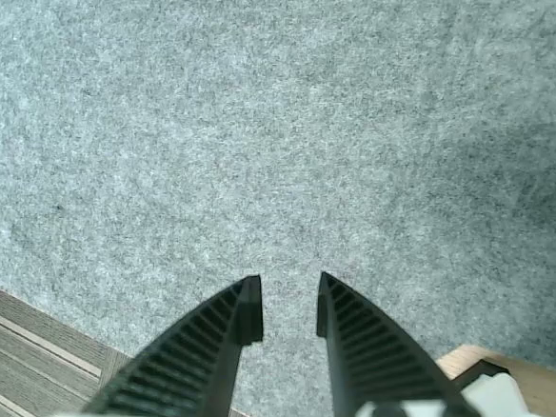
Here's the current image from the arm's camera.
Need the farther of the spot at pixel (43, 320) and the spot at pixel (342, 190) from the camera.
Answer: spot at pixel (43, 320)
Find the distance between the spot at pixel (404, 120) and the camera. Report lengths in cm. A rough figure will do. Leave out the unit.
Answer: 22
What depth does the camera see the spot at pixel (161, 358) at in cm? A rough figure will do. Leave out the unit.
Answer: 9
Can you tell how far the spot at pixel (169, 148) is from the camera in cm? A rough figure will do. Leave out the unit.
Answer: 27
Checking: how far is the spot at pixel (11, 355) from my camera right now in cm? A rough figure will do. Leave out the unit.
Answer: 127
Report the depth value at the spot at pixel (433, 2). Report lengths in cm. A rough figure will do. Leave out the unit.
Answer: 21
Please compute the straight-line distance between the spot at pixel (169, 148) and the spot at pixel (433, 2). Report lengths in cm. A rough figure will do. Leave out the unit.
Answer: 17
